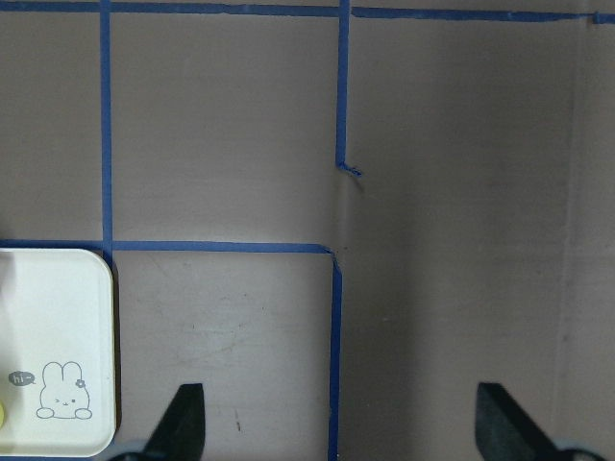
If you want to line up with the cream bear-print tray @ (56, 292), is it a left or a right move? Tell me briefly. Pretty sure it's left.
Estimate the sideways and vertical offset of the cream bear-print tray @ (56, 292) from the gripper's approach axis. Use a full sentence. It's 27.8 centimetres to the left and 3.8 centimetres down in the gripper's frame.
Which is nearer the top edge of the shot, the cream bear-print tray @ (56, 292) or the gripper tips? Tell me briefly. The cream bear-print tray @ (56, 292) is nearer the top of the shot than the gripper tips.
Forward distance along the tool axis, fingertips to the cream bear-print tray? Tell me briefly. 30.2 centimetres ahead.
